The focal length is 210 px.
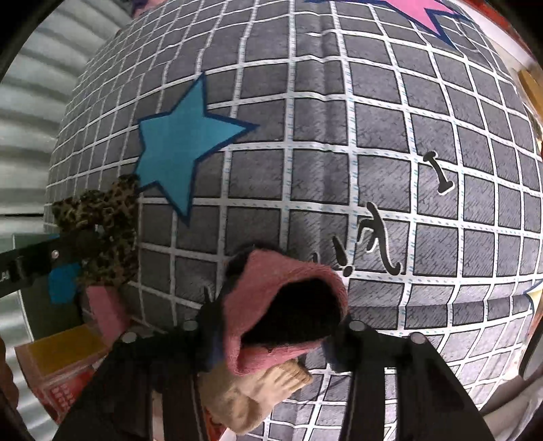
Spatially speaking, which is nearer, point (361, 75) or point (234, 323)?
point (234, 323)

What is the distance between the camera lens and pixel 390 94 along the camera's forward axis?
10.7 centimetres

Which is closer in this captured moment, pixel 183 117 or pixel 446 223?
pixel 446 223

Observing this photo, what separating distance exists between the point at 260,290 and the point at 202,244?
0.261ft

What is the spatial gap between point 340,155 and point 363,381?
0.386 ft

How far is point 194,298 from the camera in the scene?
0.144 meters

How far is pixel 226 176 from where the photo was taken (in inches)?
5.39

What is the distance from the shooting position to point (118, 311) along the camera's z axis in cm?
15.4

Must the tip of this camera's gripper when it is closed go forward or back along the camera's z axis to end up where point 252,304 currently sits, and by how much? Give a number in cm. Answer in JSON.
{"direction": "back", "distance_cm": 5.2}

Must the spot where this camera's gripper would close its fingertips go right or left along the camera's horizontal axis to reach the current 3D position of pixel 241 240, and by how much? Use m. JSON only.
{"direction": "left", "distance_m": 0.022}

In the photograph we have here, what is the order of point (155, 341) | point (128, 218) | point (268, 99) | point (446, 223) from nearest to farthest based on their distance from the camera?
1. point (155, 341)
2. point (446, 223)
3. point (268, 99)
4. point (128, 218)

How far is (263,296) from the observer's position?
0.076 meters

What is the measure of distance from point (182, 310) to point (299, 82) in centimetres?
19.5

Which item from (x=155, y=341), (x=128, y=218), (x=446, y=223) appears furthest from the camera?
(x=128, y=218)

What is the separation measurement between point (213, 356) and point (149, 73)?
0.901 ft

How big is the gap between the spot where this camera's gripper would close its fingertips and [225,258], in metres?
0.039

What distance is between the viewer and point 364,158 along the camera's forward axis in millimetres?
115

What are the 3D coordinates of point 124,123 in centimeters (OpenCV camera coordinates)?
(-16.6, -12.1, 16.5)

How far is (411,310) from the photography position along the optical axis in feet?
0.356

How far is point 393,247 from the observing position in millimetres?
112

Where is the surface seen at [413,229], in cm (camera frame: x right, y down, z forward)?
(8.6, -0.1, 10.9)

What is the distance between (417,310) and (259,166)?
143mm

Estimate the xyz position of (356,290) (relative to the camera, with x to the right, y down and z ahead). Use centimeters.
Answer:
(5.0, 3.6, 11.7)

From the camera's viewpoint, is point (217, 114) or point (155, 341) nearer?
point (155, 341)

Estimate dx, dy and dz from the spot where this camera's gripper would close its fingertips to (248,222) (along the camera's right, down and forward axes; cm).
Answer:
(-1.7, -4.3, 0.4)

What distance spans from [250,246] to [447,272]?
13.5cm

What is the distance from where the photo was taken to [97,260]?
11.8 cm
